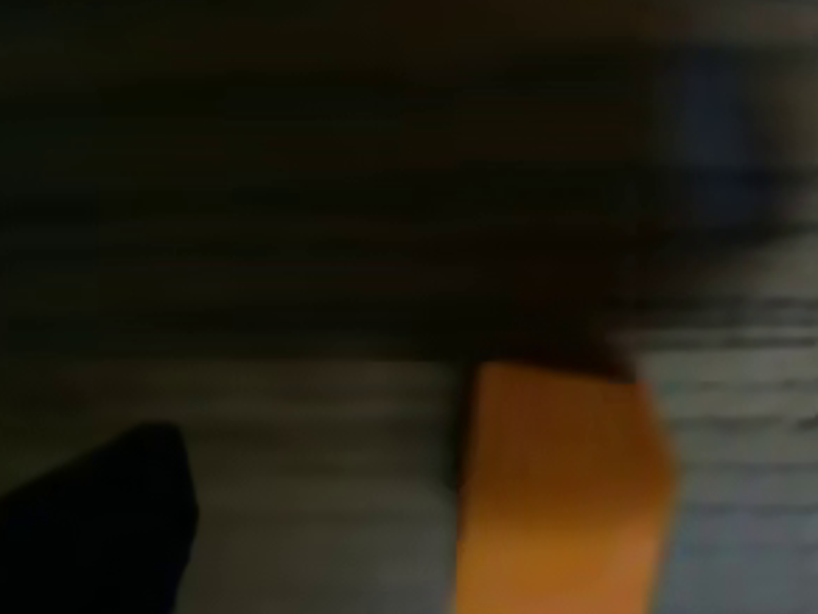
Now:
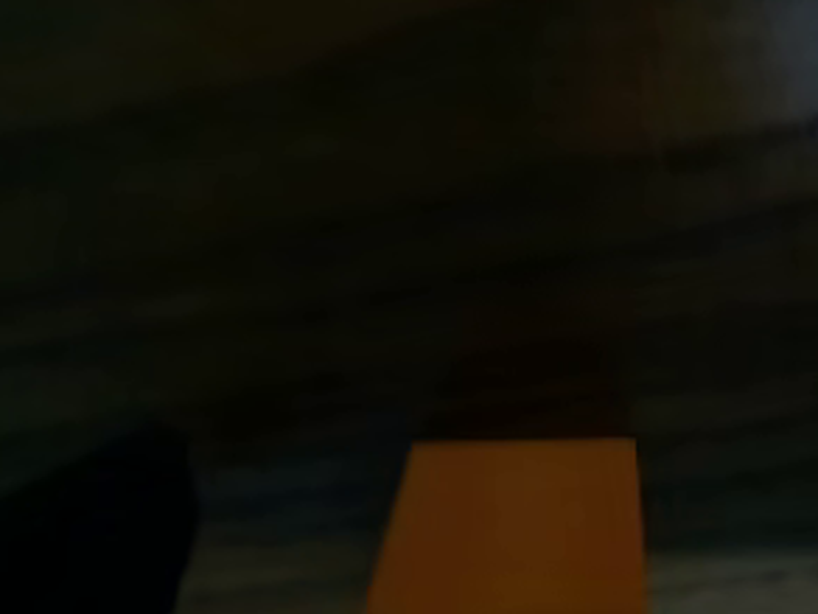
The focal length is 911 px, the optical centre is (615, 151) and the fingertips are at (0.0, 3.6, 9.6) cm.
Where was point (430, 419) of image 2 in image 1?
[499, 341]
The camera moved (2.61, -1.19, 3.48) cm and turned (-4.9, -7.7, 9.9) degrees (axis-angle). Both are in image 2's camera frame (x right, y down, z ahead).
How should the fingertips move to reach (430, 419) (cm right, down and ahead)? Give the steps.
In image 1: (499, 341)
Lens distortion: small
Without the rotation = (499, 341) rotated by (4.9, 7.7, -9.9) degrees = (649, 267)
Shift in x = 649 - 430 = 219 px
Pixels from centre = 649 - 615 = 34 px
Depth = (focal length * move right - pixels from centre * move ahead) / shift = (911 * 2.61 - 34 * 3.48) / 219 = (2377.71 - 118.32) / 219 = 2259.39 / 219 = 10.3 cm
Right of the camera = (x - centre x) * depth / focal length = (430 - 615) * 10.3 / 911 = -2.1 cm
Down from the camera = (y - centre y) * depth / focal length = (419 - 151) * 10.3 / 911 = 3.0 cm
From the fingertips = (right, down, depth) - fingertips = (-2.1, 3.0, 10.3) - (0.0, 3.6, 9.6) = (-2.1, -0.6, 0.7) cm
Between the fingers? maybe
